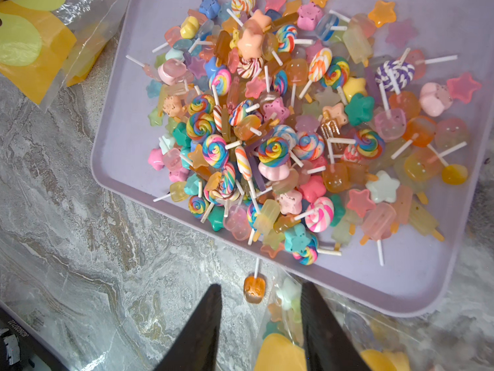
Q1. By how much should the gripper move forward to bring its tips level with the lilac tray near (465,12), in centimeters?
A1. 14.4

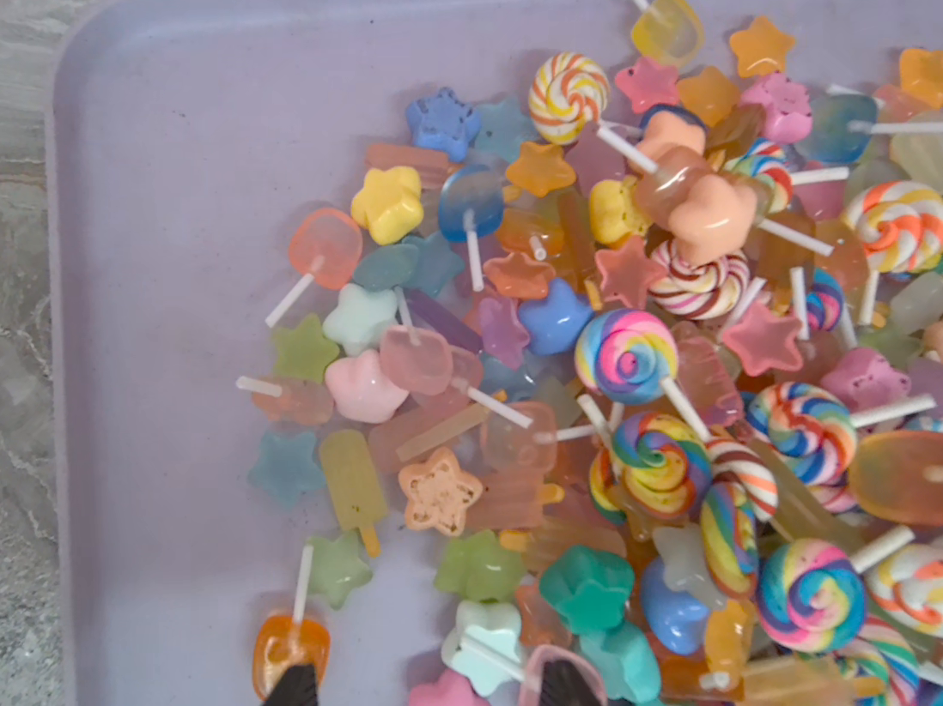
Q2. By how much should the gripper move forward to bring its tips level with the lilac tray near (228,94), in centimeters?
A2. 14.6

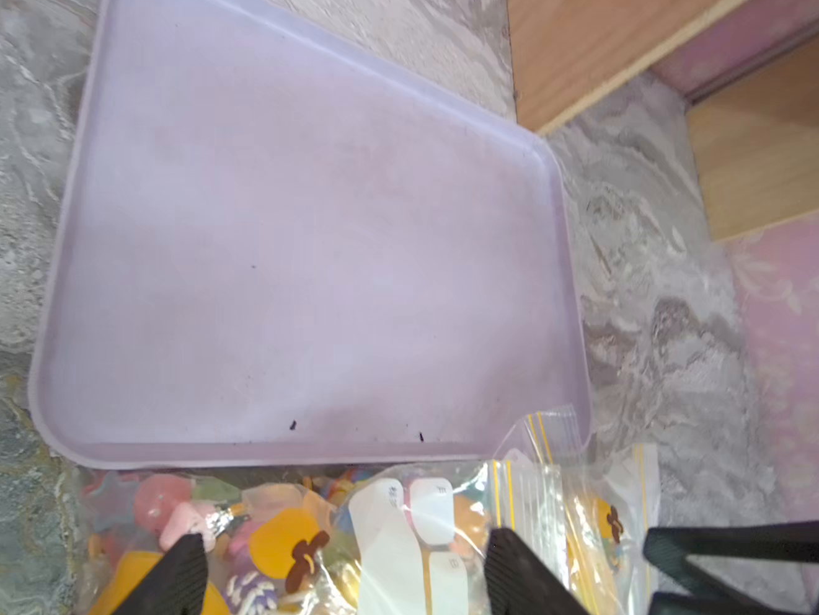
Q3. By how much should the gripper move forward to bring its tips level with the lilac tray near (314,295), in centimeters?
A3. 16.9

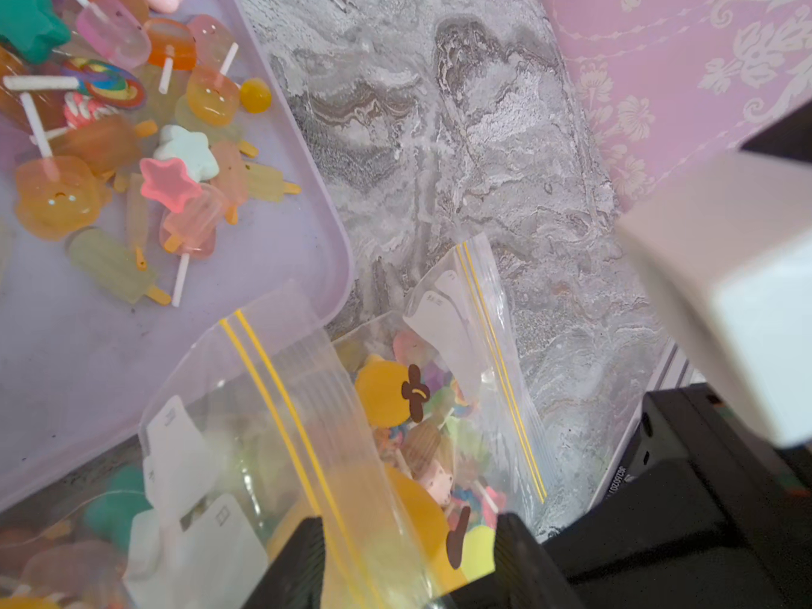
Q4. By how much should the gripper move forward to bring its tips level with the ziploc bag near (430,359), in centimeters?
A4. 10.2

